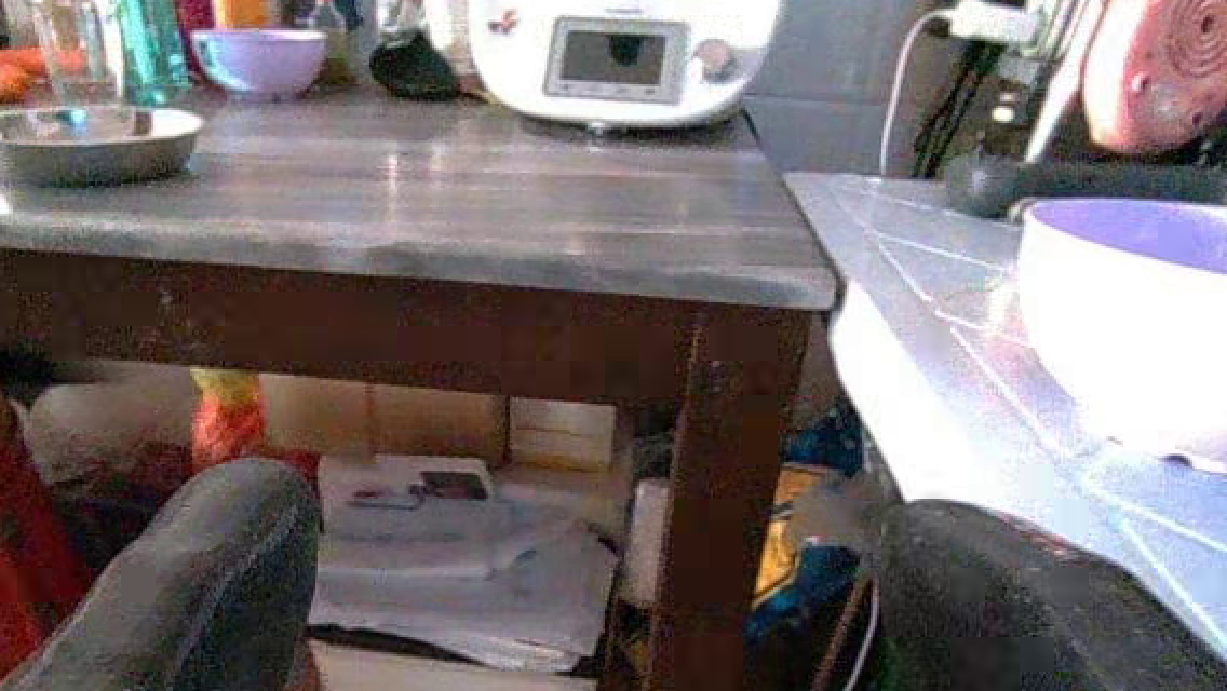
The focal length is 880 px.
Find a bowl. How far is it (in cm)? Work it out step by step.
Position in the image: (255, 63)
Endpoints: (201, 63), (322, 63)
Size in pixels = 322 - 201 = 121 px
Actual size ≈ 12.2 cm
Distance from the camera = focal length × actual size / size in pixels = 880 × 12.2 / 121 = 88.7 cm
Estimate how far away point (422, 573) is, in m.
0.940
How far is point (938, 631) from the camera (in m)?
0.090
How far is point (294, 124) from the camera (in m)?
0.802
